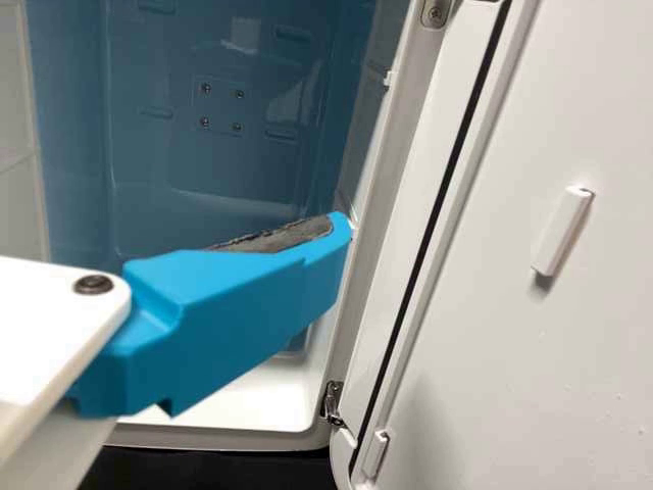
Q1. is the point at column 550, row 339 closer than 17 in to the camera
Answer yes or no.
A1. Yes.

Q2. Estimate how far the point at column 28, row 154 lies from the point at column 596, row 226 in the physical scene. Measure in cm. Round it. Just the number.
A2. 34

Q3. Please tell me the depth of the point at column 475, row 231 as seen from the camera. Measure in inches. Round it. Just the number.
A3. 8

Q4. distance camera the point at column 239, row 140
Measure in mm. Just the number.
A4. 433

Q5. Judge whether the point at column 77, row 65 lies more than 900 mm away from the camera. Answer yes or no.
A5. No.

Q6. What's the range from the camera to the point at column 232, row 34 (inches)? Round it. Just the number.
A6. 16

